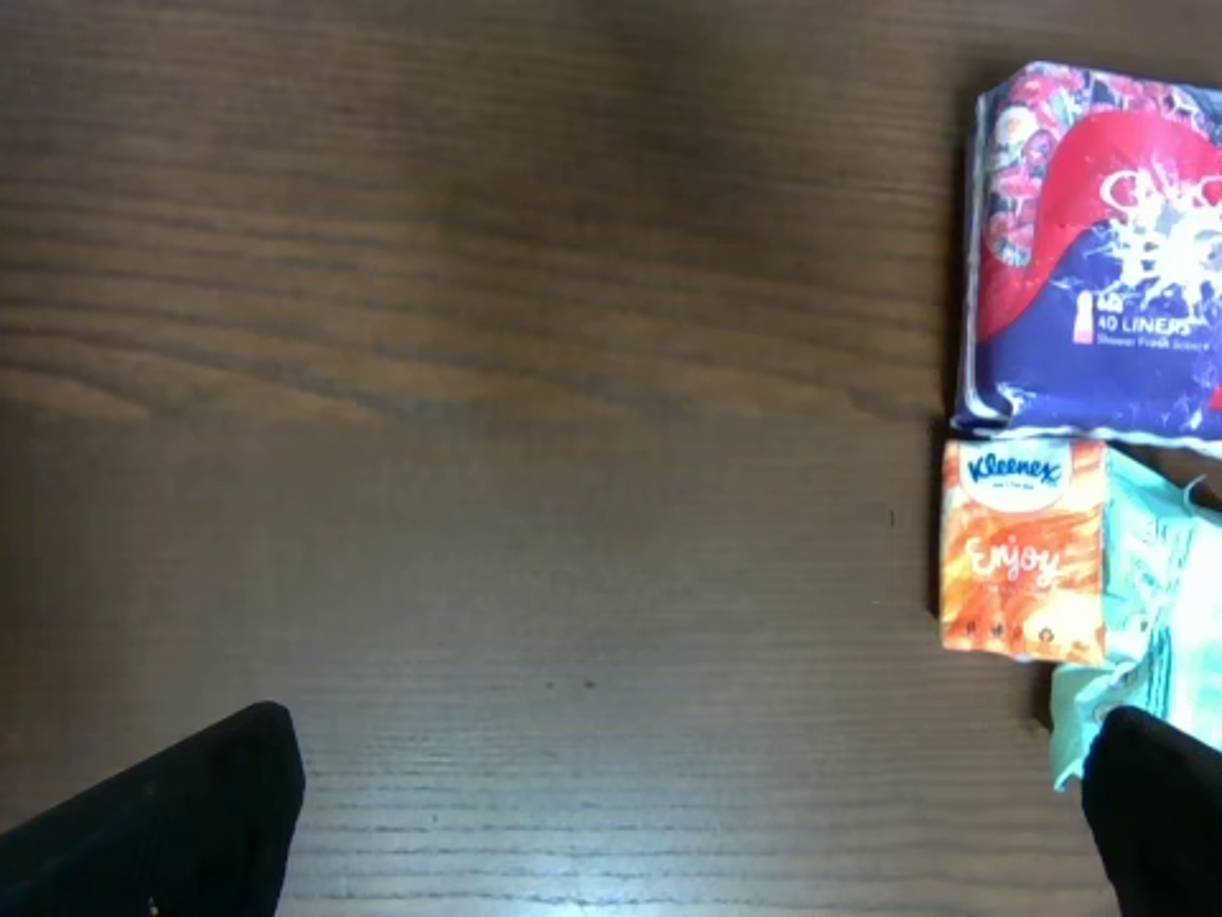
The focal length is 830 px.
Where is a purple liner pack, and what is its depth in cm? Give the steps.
Location: (1154, 289)
Endpoints: (1146, 442), (1184, 87)
Apparent size = √((1184 − 1146)² + (442 − 87)²) = 357 px
True size ≈ 12.0 cm
Distance = focal length × true size / apparent size = 830 × 12.0 / 357 = 27.9 cm
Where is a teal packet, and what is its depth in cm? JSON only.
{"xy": [1187, 556], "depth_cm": 28.5}
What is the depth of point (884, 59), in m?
0.321
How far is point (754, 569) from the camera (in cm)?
29.8
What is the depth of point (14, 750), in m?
0.257
